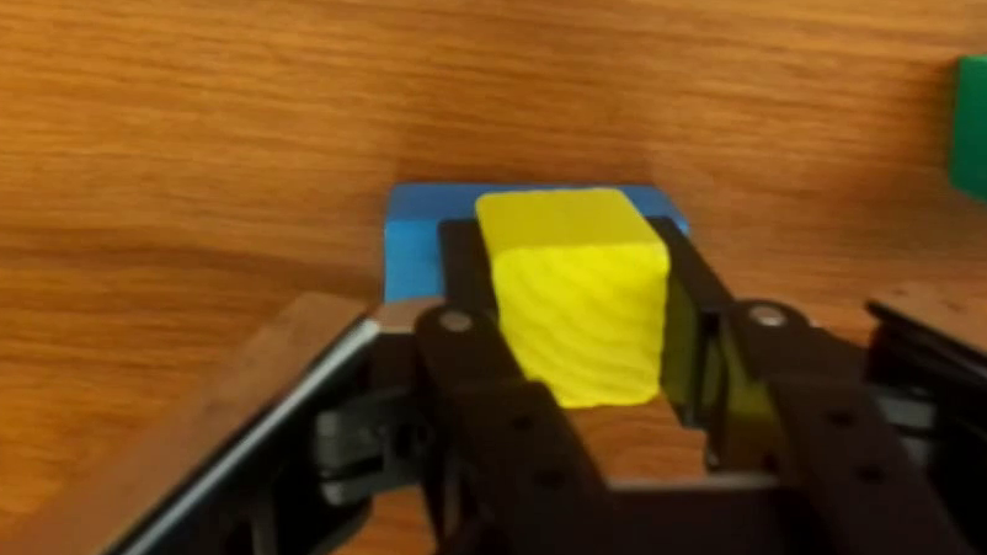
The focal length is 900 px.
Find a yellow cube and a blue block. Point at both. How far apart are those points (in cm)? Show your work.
Yellow cube: at (577, 251), depth ≈ 14.6 cm
Blue block: at (423, 202), depth ≈ 20.1 cm
Difference across the image ≈ 2.6 cm
Depth difference = 20.1 - 14.6 = 5.5 cm
Distance = √(difference across the image² + depth difference²) = √(2.6² + 5.5²) = 6.1 cm
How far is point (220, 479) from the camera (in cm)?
9.4
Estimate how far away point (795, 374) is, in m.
0.109
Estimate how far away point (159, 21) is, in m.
0.209
